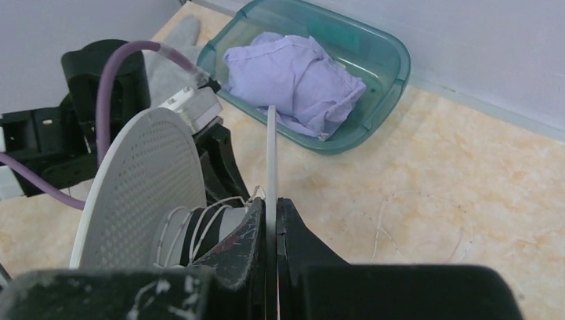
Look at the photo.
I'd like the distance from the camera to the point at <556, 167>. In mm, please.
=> Looks like 498 mm.
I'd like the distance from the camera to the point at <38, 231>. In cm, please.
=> Roughly 66.9 cm from the viewpoint.
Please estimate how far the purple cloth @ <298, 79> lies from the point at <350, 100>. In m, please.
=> Just about 0.093 m.
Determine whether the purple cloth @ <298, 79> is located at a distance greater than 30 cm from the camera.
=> Yes.
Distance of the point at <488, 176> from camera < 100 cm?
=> Yes.
